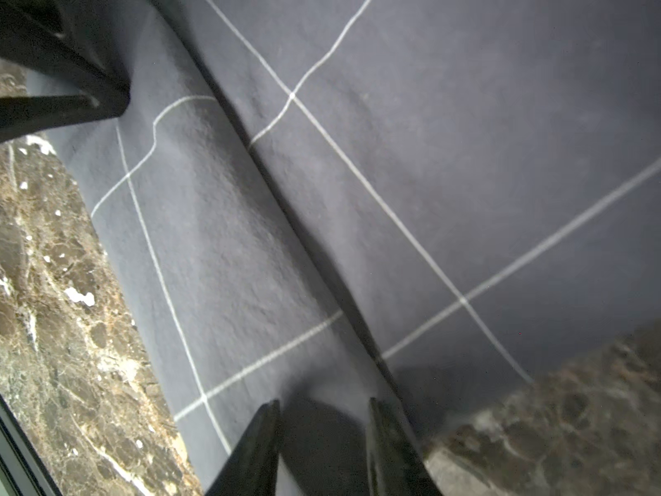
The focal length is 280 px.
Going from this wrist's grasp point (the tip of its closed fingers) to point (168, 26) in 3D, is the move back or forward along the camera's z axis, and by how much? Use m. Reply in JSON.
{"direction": "forward", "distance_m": 0.021}

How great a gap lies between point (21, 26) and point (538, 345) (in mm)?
177

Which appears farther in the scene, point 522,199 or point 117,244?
point 117,244

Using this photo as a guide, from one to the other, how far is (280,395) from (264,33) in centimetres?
12.6

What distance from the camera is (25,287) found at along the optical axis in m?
0.207

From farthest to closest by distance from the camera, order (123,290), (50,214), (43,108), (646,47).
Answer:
1. (50,214)
2. (123,290)
3. (43,108)
4. (646,47)

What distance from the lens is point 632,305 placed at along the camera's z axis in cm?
8.3

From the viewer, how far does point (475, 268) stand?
0.310 ft

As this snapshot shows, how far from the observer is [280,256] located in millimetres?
97

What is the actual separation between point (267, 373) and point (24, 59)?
115mm

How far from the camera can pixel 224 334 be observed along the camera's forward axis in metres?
0.099

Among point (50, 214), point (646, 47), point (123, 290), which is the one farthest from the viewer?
point (50, 214)

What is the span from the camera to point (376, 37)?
0.321ft

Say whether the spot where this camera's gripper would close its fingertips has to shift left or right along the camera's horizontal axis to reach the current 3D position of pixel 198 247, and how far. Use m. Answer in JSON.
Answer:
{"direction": "left", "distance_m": 0.047}

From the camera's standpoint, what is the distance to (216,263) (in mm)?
101

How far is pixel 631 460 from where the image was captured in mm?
85

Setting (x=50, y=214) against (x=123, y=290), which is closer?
(x=123, y=290)

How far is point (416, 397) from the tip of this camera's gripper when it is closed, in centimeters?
3.5

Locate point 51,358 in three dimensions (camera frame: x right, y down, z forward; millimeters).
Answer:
(-213, 79, 201)

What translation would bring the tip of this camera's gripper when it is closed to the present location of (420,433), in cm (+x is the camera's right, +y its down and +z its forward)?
(3.5, 1.0, 0.6)

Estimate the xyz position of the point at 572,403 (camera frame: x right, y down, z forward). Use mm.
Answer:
(76, 46, 89)

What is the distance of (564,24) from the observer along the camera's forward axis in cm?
8.3

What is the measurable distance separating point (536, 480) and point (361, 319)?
7.4 cm

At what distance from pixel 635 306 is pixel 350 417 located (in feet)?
0.291

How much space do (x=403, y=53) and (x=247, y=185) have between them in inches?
2.69

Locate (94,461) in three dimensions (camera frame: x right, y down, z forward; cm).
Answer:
(-16.7, 14.1, 18.7)

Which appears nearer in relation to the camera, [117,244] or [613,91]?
[613,91]
